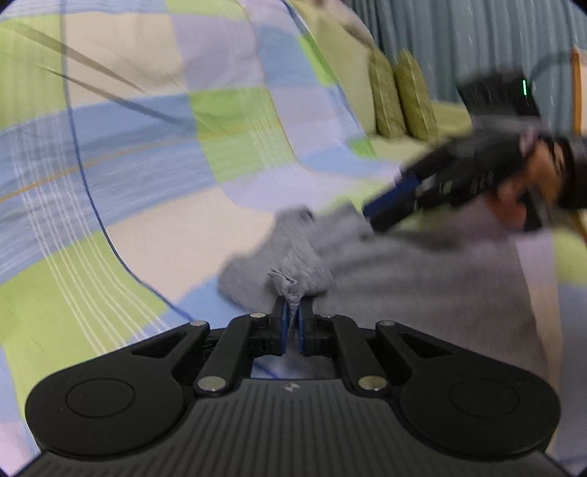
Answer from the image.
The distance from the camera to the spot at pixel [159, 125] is 29.8cm.
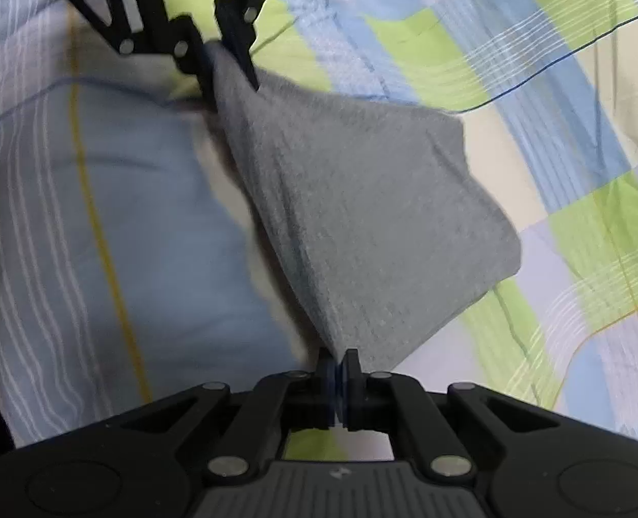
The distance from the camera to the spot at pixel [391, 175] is 22.8cm.
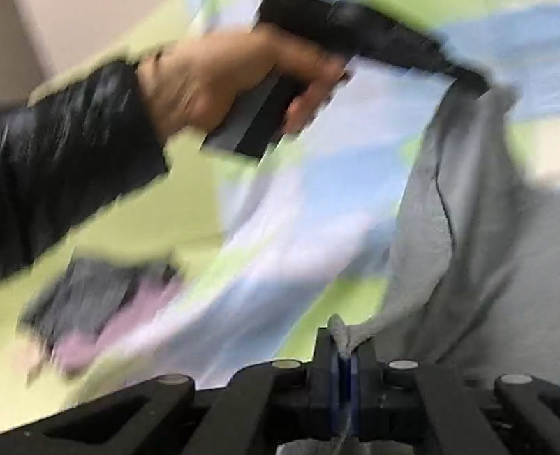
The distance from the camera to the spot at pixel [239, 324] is 53.6cm.
